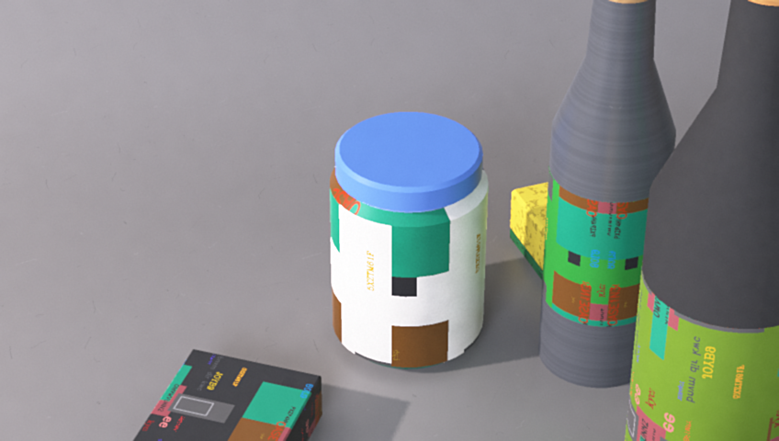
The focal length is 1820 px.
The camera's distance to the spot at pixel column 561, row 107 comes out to 874 mm.
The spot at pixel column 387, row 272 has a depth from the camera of 906 mm.
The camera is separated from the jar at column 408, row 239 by 893 mm.
